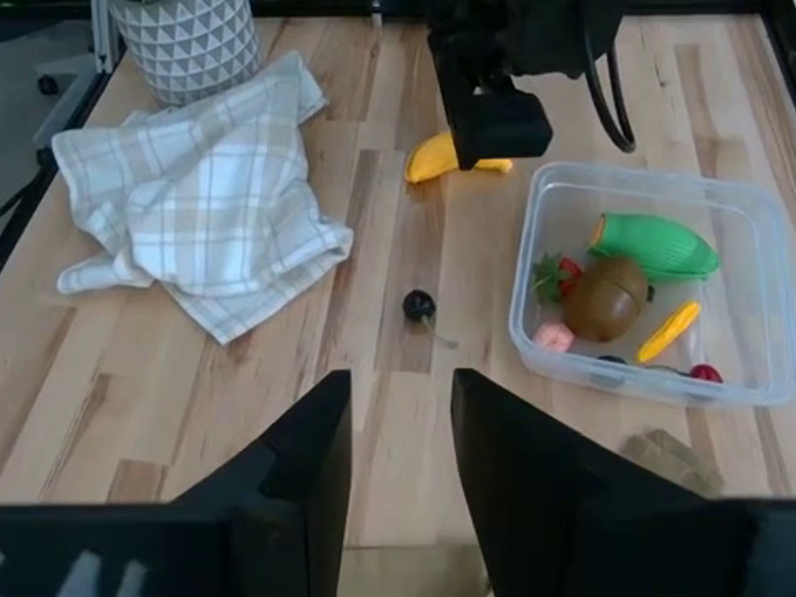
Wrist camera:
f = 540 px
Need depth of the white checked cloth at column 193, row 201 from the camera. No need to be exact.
44 centimeters

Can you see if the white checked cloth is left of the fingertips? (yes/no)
yes

